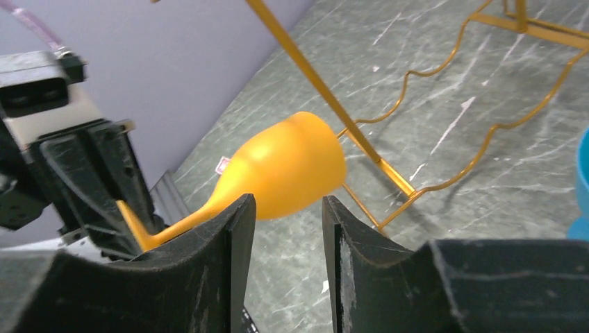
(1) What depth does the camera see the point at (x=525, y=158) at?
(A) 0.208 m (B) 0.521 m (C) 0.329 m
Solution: C
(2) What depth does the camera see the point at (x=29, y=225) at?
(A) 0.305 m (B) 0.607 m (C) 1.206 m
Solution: B
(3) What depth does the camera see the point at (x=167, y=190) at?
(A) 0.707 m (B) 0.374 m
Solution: A
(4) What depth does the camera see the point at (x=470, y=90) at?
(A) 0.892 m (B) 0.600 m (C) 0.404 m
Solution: C
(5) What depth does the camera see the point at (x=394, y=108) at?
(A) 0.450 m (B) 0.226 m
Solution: A
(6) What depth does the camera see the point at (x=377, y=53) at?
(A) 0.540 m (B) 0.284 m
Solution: A
